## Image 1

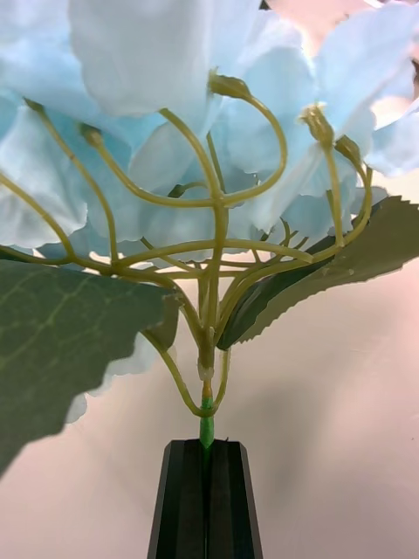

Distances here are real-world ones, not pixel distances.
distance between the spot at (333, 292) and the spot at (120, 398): 15.7 cm
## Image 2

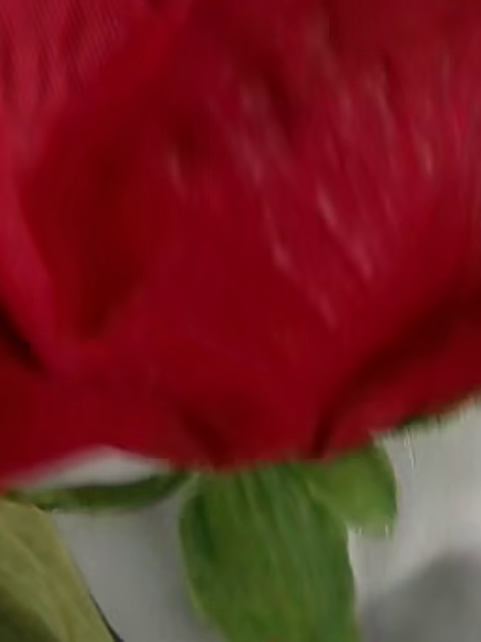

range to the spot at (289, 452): 6.6 cm
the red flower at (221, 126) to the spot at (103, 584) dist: 8.3 cm
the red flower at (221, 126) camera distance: 5.2 cm
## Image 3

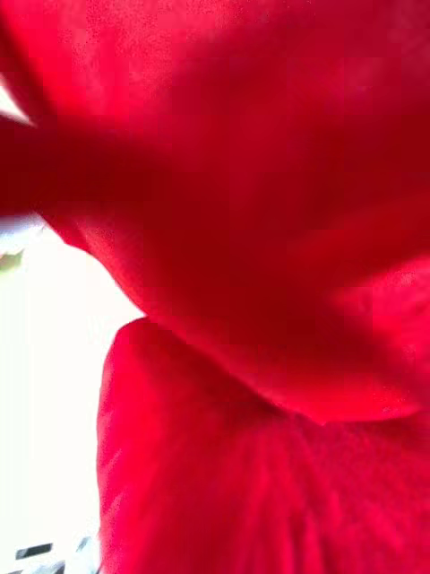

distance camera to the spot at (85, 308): 35.8 cm
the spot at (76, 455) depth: 41.0 cm
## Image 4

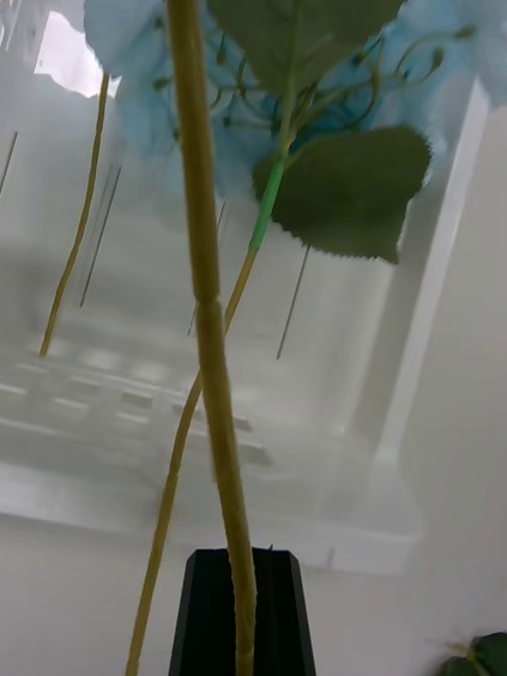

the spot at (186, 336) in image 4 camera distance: 26.1 cm
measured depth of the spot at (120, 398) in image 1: 18.9 cm
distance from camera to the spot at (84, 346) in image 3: 37.1 cm
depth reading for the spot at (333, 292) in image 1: 24.1 cm
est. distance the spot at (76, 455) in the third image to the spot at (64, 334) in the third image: 15.4 cm
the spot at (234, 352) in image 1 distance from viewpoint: 21.1 cm
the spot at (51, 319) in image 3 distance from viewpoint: 36.2 cm
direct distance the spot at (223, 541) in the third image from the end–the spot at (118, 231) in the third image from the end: 3.4 cm
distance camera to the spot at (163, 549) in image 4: 26.6 cm
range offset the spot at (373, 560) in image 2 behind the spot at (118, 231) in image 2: 5.9 cm
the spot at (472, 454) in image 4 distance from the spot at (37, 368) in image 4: 27.0 cm
